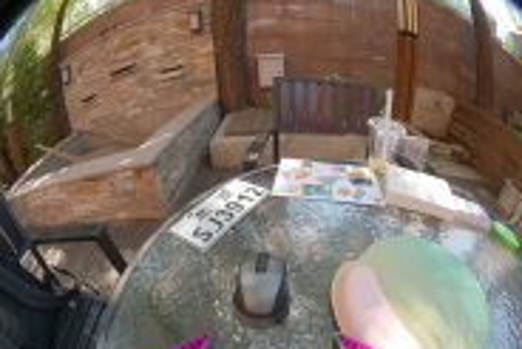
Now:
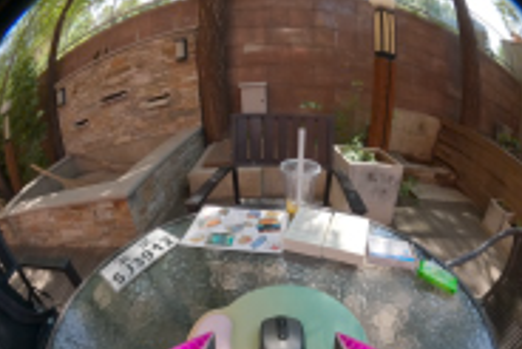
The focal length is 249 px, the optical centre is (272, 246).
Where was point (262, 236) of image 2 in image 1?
[360, 189]
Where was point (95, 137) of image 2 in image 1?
[103, 112]
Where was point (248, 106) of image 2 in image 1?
[265, 77]
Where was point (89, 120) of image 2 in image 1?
[97, 95]
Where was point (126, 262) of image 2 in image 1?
[207, 216]
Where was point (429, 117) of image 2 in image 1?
[444, 96]
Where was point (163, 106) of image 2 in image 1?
[176, 77]
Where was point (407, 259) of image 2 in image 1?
[483, 218]
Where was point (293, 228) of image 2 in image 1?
[392, 182]
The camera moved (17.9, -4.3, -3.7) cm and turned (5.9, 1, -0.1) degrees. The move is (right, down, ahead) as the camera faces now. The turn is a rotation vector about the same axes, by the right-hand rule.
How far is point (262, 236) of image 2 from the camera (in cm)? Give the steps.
In image 1: (360, 189)
Lens distortion: too large to triangulate
Depth ~ 50.1 cm
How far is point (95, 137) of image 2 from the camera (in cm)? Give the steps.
In image 1: (103, 112)
Lens distortion: too large to triangulate
Depth ~ 275.1 cm
